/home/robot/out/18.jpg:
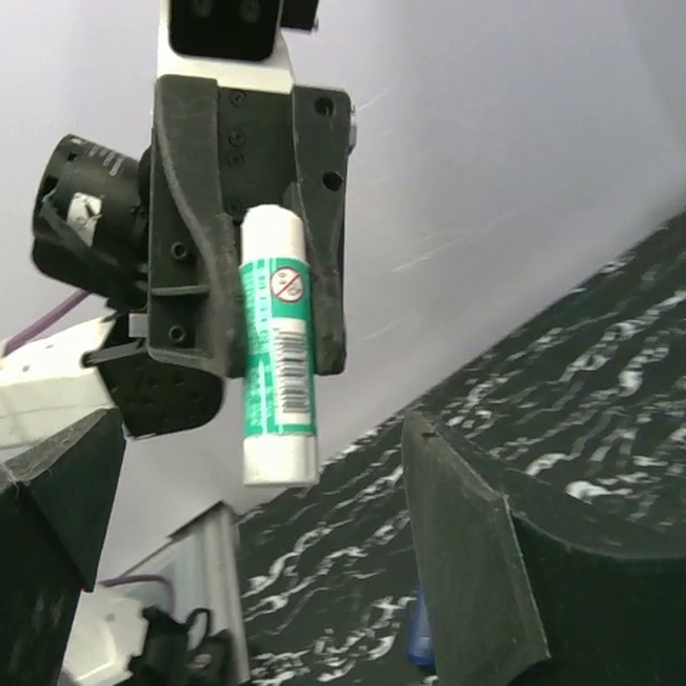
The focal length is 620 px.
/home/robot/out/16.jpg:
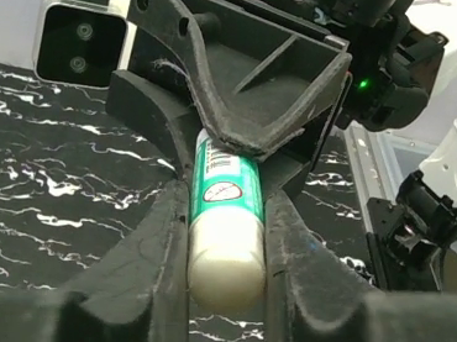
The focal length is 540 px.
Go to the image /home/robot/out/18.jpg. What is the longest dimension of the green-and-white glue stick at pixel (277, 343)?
approximately 76 mm

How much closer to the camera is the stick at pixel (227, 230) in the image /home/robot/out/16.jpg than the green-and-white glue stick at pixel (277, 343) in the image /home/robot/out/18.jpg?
43 mm

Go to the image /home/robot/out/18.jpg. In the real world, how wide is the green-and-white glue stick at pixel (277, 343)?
approximately 17 mm

